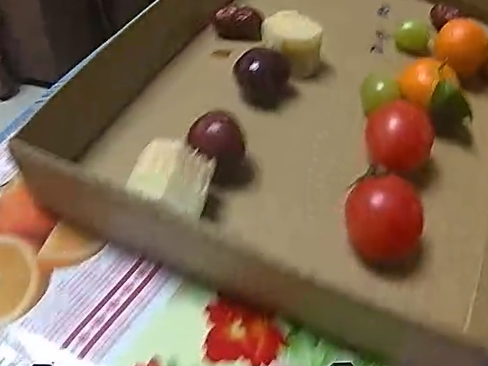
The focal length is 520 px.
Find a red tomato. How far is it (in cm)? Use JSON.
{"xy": [386, 217], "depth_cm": 18.5}
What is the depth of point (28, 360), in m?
0.187
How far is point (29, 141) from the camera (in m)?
0.216
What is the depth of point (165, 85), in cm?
27.9
